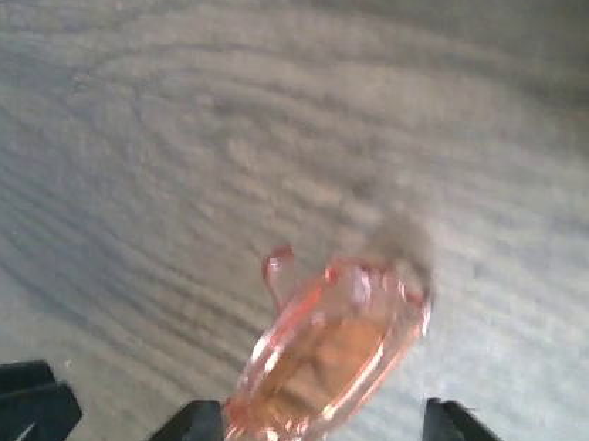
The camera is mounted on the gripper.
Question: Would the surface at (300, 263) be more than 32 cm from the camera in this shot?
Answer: no

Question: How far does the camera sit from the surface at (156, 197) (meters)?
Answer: 0.214 m

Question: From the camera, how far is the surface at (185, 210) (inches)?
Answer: 8.2 in

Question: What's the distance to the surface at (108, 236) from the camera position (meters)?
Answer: 0.234 m

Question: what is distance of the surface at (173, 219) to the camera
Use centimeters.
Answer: 21.1 cm

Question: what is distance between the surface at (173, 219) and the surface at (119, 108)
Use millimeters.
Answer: 47 mm

